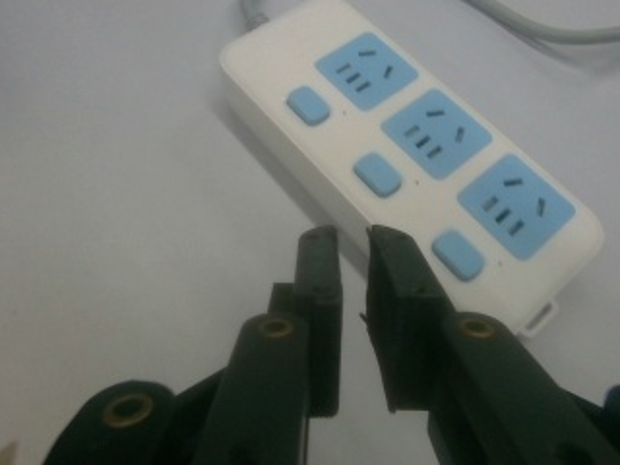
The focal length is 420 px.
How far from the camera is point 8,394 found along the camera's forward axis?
0.510 feet

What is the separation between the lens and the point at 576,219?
0.514 feet

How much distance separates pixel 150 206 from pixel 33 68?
4.14 inches

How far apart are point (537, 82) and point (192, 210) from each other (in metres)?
0.191

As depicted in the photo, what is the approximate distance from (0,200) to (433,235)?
0.185m

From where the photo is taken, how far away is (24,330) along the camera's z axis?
0.165m

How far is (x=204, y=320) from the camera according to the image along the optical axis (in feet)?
0.552

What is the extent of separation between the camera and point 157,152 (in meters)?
0.198

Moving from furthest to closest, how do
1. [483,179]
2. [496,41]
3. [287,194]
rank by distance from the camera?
[496,41] → [287,194] → [483,179]

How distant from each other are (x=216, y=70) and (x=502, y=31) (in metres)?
0.162

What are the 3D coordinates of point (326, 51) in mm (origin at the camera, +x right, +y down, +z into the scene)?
(7, -81, 187)

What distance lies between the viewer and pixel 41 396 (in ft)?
0.510

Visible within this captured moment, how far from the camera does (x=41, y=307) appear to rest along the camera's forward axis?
16.8 cm

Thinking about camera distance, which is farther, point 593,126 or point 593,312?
point 593,126

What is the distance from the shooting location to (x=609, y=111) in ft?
0.710

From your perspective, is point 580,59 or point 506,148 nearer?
point 506,148

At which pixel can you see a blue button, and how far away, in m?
(456, 258), 0.148 m

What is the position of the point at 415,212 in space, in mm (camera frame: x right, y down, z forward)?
(39, -8, 157)
